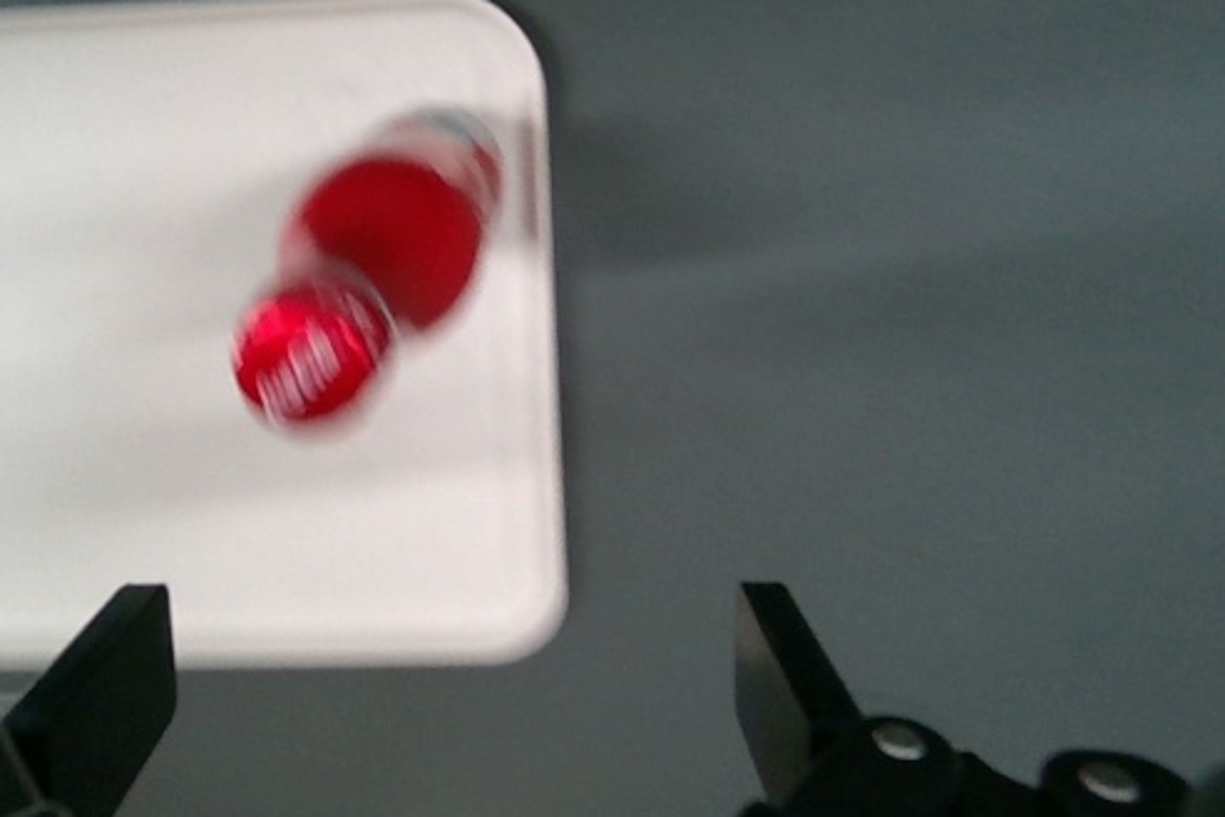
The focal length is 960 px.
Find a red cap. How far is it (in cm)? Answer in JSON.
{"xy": [319, 336], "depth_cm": 18.6}
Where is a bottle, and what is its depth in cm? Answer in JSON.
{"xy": [378, 249], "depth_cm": 22.1}
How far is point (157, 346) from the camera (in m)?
0.368
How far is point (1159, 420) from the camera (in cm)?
36.7
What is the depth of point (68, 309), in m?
0.365
